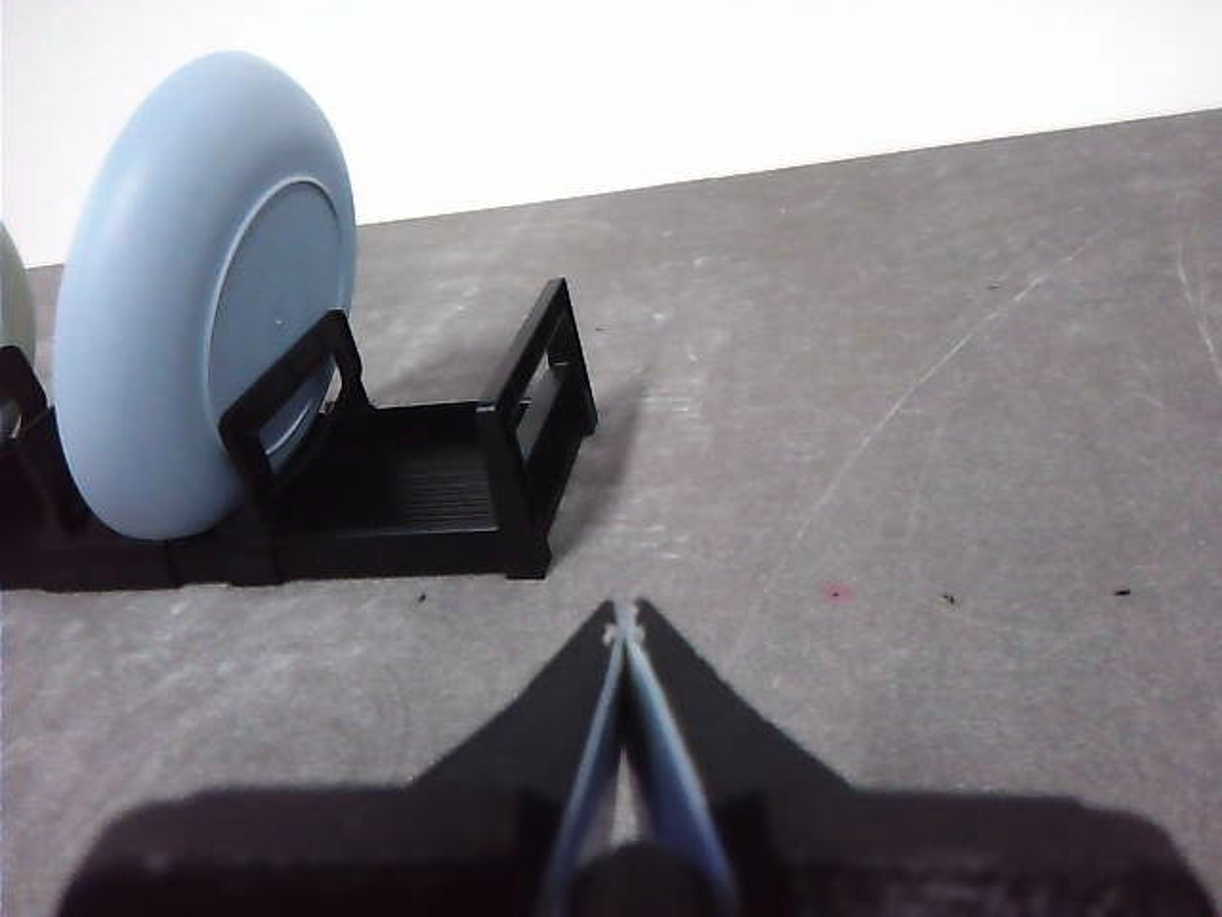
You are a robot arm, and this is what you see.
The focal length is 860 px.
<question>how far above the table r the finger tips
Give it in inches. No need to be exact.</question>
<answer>5 inches</answer>
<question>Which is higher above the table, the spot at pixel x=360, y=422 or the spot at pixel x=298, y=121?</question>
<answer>the spot at pixel x=298, y=121</answer>
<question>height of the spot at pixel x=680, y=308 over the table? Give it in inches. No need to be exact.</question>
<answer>0 inches</answer>
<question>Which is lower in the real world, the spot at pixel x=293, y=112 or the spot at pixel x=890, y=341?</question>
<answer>the spot at pixel x=890, y=341</answer>
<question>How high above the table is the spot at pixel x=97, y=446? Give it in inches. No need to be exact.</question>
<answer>4 inches</answer>
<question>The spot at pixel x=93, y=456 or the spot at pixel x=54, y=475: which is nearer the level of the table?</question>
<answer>the spot at pixel x=54, y=475</answer>
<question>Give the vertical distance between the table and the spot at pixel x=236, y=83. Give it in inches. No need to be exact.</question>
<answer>7 inches</answer>
